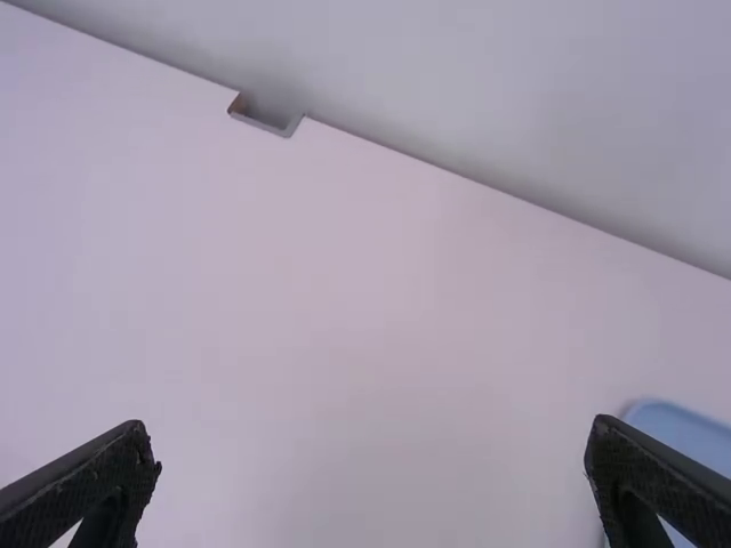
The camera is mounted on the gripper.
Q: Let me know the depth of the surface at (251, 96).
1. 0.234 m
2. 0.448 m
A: 2.
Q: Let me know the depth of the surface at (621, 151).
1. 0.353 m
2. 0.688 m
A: 1.
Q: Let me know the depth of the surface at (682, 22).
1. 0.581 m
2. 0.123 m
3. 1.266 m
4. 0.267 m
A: 4.
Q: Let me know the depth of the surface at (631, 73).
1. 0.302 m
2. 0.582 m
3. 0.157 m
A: 1.
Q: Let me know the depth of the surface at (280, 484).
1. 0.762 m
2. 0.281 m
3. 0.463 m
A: 2.
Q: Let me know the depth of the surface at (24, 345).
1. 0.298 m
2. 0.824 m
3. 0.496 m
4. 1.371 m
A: 1.
